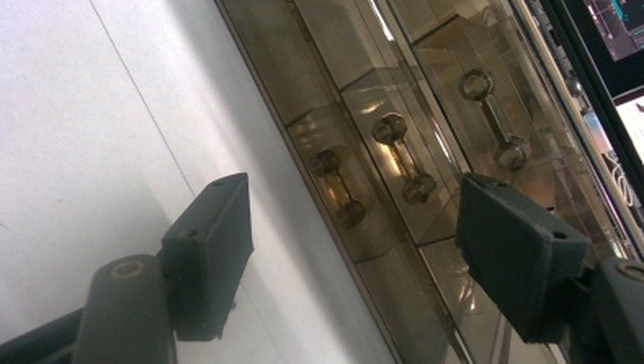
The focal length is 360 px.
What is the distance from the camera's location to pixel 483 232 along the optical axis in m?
0.09

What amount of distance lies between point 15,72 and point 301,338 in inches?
4.90

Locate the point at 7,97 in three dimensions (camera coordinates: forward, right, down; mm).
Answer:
(93, -83, -23)

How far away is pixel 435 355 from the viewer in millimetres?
161

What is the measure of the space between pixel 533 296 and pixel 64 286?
10.8 centimetres

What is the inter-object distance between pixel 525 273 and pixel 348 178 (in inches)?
3.52

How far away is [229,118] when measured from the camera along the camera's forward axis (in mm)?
147

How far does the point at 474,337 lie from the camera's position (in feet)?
0.49

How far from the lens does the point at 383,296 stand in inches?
6.51

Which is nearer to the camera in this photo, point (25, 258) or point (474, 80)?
point (25, 258)

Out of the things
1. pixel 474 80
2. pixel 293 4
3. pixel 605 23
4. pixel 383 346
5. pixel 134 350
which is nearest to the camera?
pixel 134 350

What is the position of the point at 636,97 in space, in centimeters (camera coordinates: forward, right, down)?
(113.6, 101.9, -27.6)

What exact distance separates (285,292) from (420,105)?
8.7cm

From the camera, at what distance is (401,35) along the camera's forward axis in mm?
126

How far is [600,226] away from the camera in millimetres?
94

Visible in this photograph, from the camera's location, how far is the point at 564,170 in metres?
0.11

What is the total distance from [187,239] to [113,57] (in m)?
0.09

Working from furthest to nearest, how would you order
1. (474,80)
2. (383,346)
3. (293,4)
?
(383,346), (293,4), (474,80)

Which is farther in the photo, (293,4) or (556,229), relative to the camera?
(293,4)

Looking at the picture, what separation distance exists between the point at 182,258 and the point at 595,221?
0.345 feet

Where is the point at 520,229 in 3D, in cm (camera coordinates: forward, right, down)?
(7.3, 4.1, 1.0)

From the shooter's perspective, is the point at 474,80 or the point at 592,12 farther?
the point at 592,12

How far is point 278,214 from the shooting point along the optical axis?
0.490 feet
